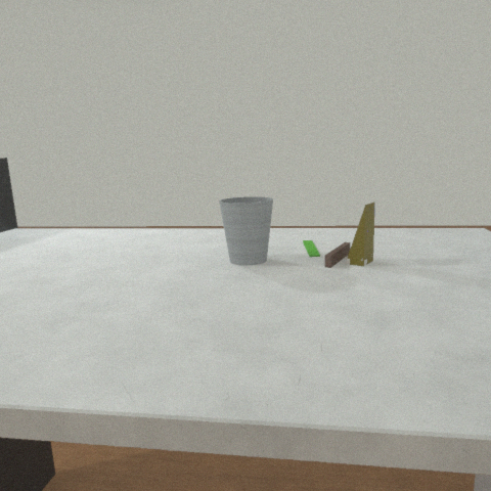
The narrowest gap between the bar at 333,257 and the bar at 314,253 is 1.2 inches.
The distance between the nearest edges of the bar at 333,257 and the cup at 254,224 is 3.9 inches.
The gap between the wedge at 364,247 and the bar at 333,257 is 0.5 inches.
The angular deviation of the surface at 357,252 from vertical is 0°.
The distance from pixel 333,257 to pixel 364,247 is 2.0 inches.
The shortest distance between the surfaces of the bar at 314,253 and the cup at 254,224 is 2.9 inches.
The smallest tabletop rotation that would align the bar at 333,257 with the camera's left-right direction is 60°.
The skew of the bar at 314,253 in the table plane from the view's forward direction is 2°.
